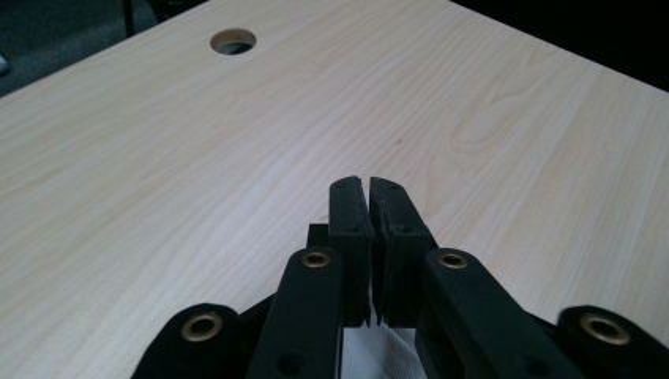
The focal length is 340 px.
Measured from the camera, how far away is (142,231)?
0.245 metres

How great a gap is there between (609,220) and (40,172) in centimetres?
45.1

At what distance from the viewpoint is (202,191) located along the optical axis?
265 millimetres

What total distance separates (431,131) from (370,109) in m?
0.061

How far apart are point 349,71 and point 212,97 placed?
5.46 inches

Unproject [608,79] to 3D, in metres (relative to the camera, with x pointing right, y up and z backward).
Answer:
(0.296, 0.119, -0.367)

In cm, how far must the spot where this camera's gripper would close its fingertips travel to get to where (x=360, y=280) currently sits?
3.5

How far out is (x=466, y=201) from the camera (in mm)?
272

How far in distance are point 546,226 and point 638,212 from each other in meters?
0.082

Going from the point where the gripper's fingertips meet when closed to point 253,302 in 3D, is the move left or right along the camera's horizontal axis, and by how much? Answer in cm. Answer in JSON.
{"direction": "left", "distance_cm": 6.2}

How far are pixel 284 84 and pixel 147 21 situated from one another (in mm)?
1374

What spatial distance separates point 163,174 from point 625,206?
37.4 centimetres

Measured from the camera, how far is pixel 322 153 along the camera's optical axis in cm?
29.1

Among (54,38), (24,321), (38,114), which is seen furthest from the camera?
(54,38)

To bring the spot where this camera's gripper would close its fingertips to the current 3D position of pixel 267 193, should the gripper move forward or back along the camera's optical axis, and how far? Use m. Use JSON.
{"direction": "forward", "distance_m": 0.153}

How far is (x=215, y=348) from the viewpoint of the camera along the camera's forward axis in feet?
0.180

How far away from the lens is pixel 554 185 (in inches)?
11.20

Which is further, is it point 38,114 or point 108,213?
point 38,114

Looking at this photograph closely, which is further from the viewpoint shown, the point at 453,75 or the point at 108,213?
the point at 453,75

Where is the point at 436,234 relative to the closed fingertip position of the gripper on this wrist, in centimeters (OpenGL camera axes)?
(6.6, -2.6, -14.0)

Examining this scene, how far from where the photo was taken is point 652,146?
0.315 m

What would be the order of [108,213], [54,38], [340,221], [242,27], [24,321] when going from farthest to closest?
[54,38] > [242,27] > [108,213] > [24,321] > [340,221]

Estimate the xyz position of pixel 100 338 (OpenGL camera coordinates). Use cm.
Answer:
(-14.1, -9.0, -20.4)

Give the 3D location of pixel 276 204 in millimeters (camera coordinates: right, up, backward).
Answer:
(-44, -11, -262)

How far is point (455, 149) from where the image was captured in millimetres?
301

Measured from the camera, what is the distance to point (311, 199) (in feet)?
0.871

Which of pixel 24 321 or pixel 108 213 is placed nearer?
pixel 24 321
